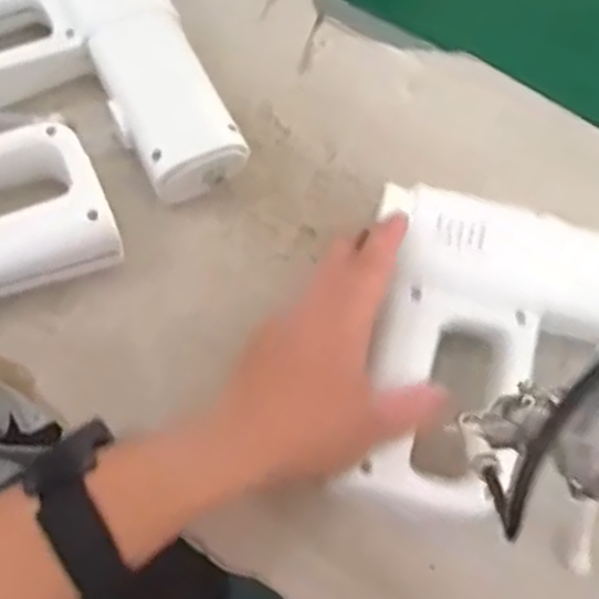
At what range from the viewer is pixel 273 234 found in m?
0.526

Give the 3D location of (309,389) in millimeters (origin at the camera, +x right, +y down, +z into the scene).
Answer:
(4, 44, 418)

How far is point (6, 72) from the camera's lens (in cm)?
50.2

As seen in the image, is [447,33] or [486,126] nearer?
[486,126]

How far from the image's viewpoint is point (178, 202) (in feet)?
1.700

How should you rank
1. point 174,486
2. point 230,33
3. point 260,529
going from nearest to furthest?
point 174,486, point 260,529, point 230,33

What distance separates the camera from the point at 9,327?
1.572 feet

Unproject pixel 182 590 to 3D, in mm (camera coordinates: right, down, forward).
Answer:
(-92, 225, 652)

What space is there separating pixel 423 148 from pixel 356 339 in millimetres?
183

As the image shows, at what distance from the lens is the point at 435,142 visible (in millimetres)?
556

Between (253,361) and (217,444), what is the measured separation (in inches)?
1.84

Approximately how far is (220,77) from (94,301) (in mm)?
174

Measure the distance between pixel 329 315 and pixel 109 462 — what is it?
0.132m

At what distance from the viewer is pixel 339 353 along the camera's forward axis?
0.423 m

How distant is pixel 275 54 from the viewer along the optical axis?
1.837 feet

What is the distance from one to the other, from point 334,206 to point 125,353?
0.163 m

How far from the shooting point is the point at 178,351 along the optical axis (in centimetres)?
49.4

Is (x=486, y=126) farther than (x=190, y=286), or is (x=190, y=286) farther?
(x=486, y=126)

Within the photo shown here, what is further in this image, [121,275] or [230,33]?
[230,33]

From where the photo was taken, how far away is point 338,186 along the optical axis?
0.540m

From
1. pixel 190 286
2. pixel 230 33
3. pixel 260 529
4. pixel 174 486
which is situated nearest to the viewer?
pixel 174 486

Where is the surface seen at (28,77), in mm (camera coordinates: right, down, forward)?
(-176, -144, 513)

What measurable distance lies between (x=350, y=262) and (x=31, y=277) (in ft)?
0.602
